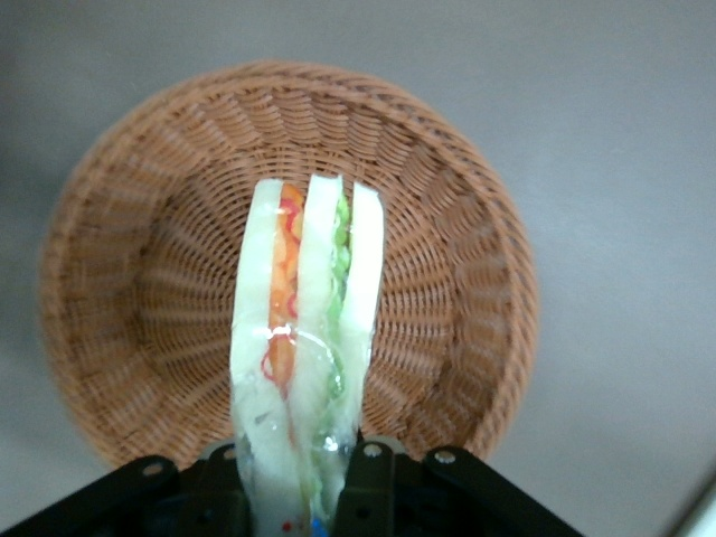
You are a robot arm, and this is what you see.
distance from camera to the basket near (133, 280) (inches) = 11.4
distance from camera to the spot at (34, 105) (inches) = 11.2
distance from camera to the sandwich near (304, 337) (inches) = 4.4
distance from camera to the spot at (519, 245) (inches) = 9.9
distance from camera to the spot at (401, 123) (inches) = 9.6
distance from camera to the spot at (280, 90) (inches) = 9.5
